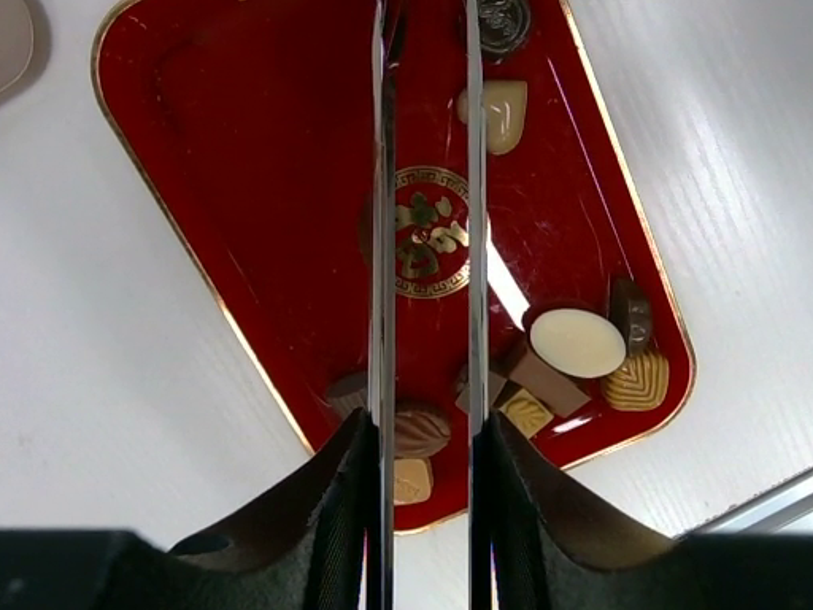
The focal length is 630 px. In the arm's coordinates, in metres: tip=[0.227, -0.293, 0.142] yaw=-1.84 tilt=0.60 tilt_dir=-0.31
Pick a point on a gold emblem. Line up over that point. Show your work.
Gold emblem: at (431, 191)
Going straight down, the gripper lands at: (421, 315)
Error right in the picture ≈ 0.004 m
Error up in the picture ≈ 0.052 m
Picture right, in the arm's axes = (cos(yaw), sin(yaw)) = (cos(-1.84), sin(-1.84)) = (-0.266, -0.964)
Picture up, in the arm's axes = (-sin(yaw), cos(yaw)) = (0.964, -0.266)
Move = error right × picture right + error up × picture up = 0.004 × (-0.266, -0.964) + 0.052 × (0.964, -0.266) = (0.049, -0.018) m
Target = tip + move = (0.227, -0.293) + (0.049, -0.018) = (0.276, -0.311) m
Length of the move = √(0.049² + (-0.018)²) = 0.052 m
Already lined up (within 0.02 m)? 0.052 ≥ 0.02, so no
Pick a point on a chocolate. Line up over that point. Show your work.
Chocolate: at (628, 302)
Going straight down, the gripper lands at: (421, 315)
Error right in the picture ≈ 0.085 m
Error up in the picture ≈ 0.009 m
Picture right, in the arm's axes = (cos(yaw), sin(yaw)) = (cos(-1.84), sin(-1.84)) = (-0.266, -0.964)
Picture up, in the arm's axes = (-sin(yaw), cos(yaw)) = (0.964, -0.266)
Move = error right × picture right + error up × picture up = 0.085 × (-0.266, -0.964) + 0.009 × (0.964, -0.266) = (-0.014, -0.084) m
Target = tip + move = (0.227, -0.293) + (-0.014, -0.084) = (0.213, -0.377) m
Length of the move = √((-0.014)² + (-0.084)²) = 0.085 m
Already lined up (within 0.02 m)? 0.085 ≥ 0.02, so no
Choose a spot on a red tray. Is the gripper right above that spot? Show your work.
Red tray: at (234, 70)
Going straight down, the gripper lands at: (421, 315)
Error right in the picture ≈ -0.071 m
Error up in the picture ≈ 0.097 m
Picture right, in the arm's axes = (cos(yaw), sin(yaw)) = (cos(-1.84), sin(-1.84)) = (-0.266, -0.964)
Picture up, in the arm's axes = (-sin(yaw), cos(yaw)) = (0.964, -0.266)
Move = error right × picture right + error up × picture up = -0.071 × (-0.266, -0.964) + 0.097 × (0.964, -0.266) = (0.112, 0.043) m
Target = tip + move = (0.227, -0.293) + (0.112, 0.043) = (0.339, -0.250) m
Length of the move = √(0.112² + 0.043²) = 0.120 m
Lined up (within 0.02 m)? 0.120 ≥ 0.02, so no
